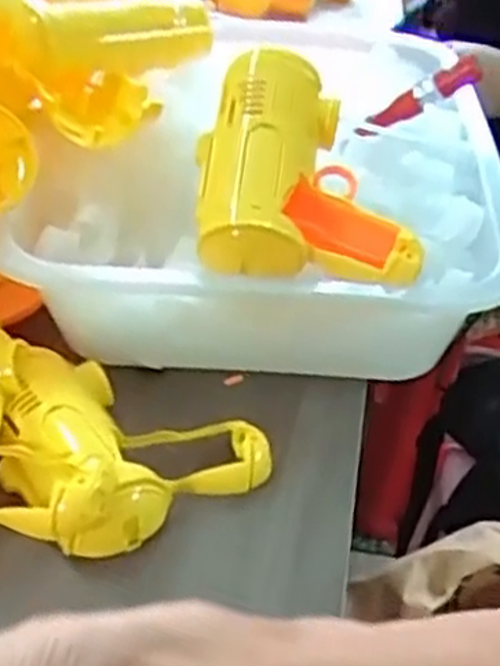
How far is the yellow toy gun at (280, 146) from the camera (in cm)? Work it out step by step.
Opposite edges: (284, 49), (284, 277)
Actual size ~ 12.8 cm
Apparent size = 277 - 49 = 228 px
Focal length ~ 930 px
Depth = focal length * actual size / apparent size = 930 * 12.8 / 228 = 52.2 cm
